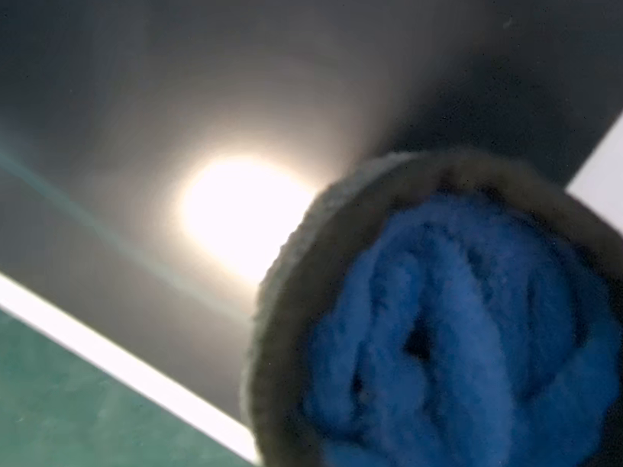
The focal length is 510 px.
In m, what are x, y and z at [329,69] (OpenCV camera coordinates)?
(0.005, -0.032, 0.107)

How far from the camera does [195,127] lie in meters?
0.12

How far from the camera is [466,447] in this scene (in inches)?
2.88

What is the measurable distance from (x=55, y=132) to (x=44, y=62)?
0.01 m

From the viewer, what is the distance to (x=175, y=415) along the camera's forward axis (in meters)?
0.16

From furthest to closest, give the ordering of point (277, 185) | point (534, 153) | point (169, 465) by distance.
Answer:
point (169, 465)
point (277, 185)
point (534, 153)

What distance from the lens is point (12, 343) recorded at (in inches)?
6.63

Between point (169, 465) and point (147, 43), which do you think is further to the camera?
point (169, 465)

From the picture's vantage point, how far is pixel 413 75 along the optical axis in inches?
4.01

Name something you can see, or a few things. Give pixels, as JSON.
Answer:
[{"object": "cloth", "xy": [456, 356]}]

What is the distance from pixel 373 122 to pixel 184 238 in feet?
0.18

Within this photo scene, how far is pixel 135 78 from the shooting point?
0.12m

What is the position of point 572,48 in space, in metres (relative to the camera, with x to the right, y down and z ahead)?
(0.051, -0.034, 0.089)

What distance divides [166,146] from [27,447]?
108 millimetres

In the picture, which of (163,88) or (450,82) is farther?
(163,88)

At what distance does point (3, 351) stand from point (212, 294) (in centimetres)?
6.8

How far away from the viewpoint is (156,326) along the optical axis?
0.15m

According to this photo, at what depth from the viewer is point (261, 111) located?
116 millimetres
